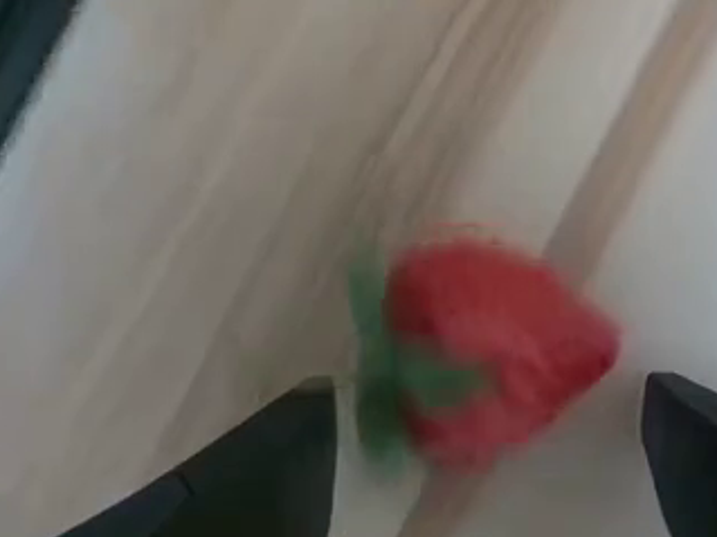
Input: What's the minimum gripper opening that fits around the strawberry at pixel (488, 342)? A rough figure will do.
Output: roughly 40 mm
